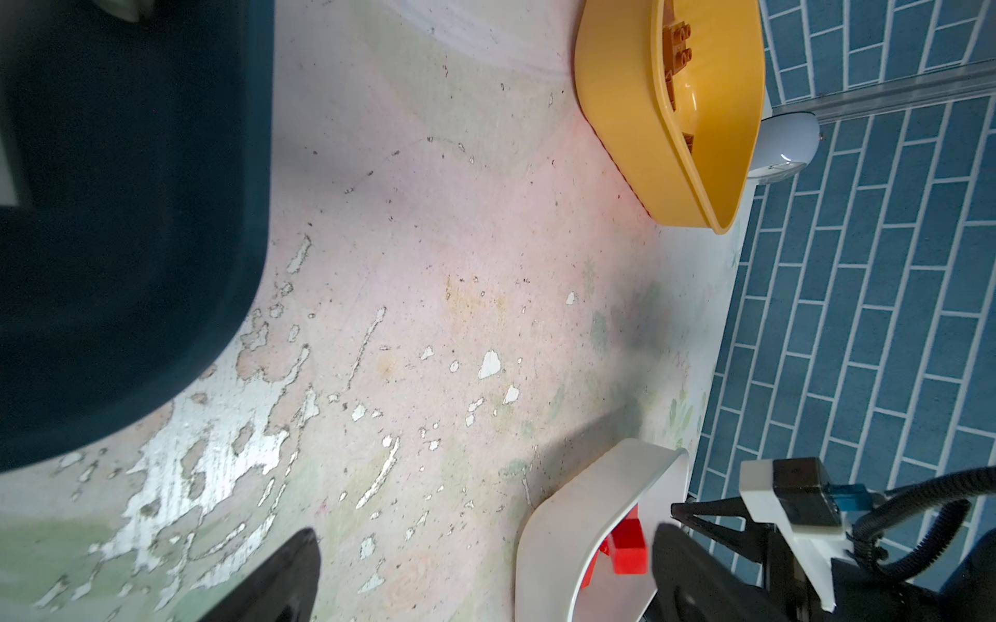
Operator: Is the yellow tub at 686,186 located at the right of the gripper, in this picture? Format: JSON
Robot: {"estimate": true}
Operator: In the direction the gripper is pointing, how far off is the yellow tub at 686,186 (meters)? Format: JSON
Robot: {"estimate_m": 0.233}
